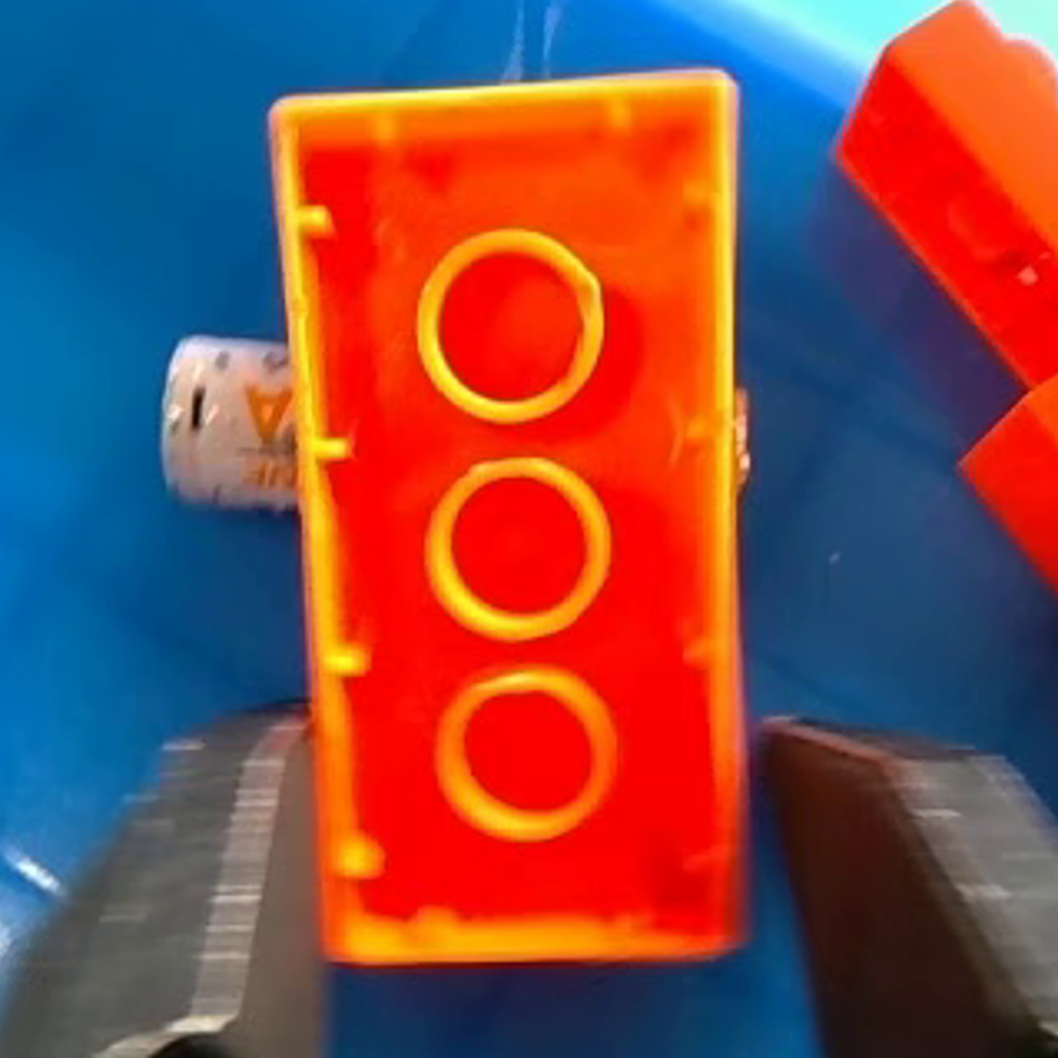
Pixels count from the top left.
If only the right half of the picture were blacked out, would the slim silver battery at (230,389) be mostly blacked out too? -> no
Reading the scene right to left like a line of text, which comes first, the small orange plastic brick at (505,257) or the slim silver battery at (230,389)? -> the small orange plastic brick
